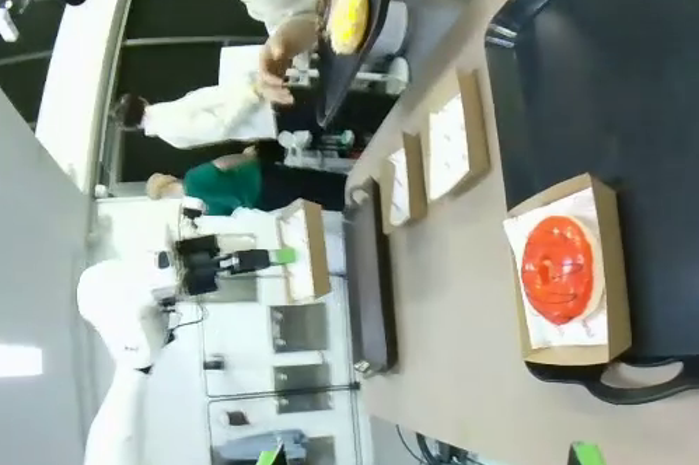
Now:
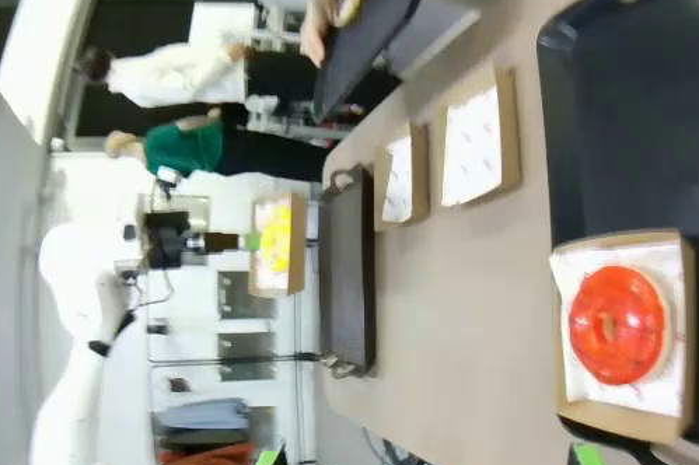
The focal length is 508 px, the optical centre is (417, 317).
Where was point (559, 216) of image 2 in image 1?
[511, 188]
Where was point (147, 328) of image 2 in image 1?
[204, 364]
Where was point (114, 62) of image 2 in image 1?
[148, 107]
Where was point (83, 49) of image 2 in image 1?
[116, 97]
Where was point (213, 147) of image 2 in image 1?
[251, 184]
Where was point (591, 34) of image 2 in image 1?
[525, 25]
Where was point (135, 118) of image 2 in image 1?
[174, 161]
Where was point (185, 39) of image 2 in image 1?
[215, 82]
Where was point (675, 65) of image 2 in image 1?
[587, 37]
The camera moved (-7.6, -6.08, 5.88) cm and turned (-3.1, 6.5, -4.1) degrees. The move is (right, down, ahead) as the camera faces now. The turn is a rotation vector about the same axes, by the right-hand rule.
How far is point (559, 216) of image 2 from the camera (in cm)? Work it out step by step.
Same point in image 1: (511, 188)
Lens distortion: small
Corrected for the turn = (511, 188) rotated by (3.1, -6.5, 4.1) degrees = (463, 166)
Shift in x = 463 - 559 = -96 px
Pixels from centre = 463 - 417 = 46 px
Depth = (focal length * move right - pixels from centre * move ahead) / shift = (508 * (-7.6) - 46 * 5.88) / (-96) = (-3860.8 - 270.48) / (-96) = -4131.28 / (-96) = 43.0 cm
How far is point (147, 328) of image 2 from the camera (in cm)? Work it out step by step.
Same point in image 1: (204, 364)
Lens distortion: too large to triangulate
Estimated depth ~ 389.4 cm
